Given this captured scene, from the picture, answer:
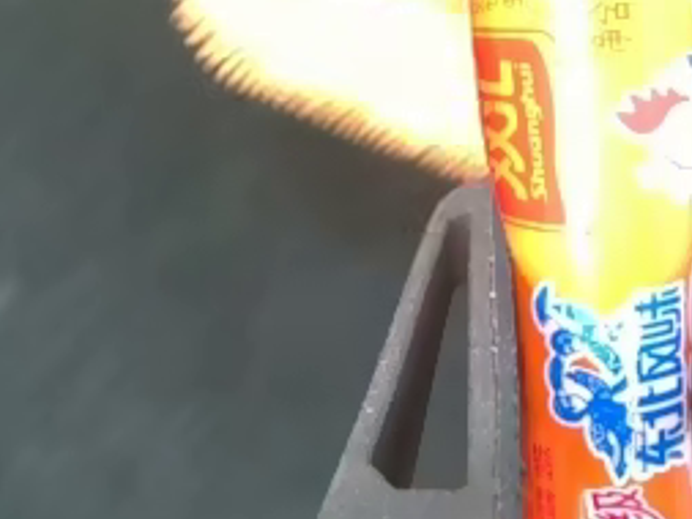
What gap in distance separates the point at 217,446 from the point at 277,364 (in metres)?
0.023

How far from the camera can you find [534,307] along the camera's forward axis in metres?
0.097

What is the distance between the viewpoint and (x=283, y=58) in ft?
0.644

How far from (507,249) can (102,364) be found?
0.137 metres

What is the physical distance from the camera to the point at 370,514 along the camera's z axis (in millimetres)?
76

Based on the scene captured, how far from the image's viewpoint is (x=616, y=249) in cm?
9.2

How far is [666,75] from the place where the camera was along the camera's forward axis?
3.47 inches

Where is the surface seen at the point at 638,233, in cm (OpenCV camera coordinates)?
(3.1, -0.3, 9.1)

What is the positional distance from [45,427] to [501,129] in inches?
6.02

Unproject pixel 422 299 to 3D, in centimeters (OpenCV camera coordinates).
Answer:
(0.8, 0.4, 9.5)

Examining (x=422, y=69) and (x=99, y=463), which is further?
(x=99, y=463)

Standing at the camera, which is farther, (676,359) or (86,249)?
(86,249)

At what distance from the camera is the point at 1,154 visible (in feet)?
0.717

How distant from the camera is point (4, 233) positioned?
0.217m

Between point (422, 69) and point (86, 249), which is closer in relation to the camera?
point (422, 69)

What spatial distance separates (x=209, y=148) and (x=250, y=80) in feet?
0.062

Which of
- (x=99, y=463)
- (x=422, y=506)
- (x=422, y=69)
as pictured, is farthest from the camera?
(x=99, y=463)

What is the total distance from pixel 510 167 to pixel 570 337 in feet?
0.065

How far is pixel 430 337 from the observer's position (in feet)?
0.304

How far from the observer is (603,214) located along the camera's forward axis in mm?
91

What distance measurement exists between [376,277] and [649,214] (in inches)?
5.00

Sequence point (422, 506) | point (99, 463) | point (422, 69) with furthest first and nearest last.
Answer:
1. point (99, 463)
2. point (422, 69)
3. point (422, 506)

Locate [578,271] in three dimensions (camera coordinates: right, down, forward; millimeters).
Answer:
(25, 1, 93)
